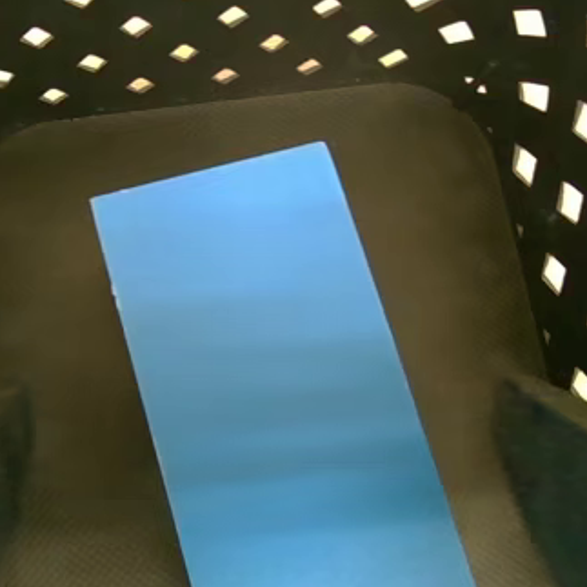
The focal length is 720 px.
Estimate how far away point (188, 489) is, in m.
0.105
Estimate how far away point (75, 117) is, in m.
0.161
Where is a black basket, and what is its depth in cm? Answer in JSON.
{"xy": [486, 35], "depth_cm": 14.6}
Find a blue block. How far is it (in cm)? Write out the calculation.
Position in the image: (324, 558)
Opposite edges: (159, 460), (407, 389)
Apparent size = √((407 − 159)² + (460 − 389)²) = 258 px
Real size ≈ 3.9 cm
Distance = focal length × real size ÷ apparent size = 720 × 3.9 ÷ 258 = 10.9 cm
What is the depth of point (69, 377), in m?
0.150
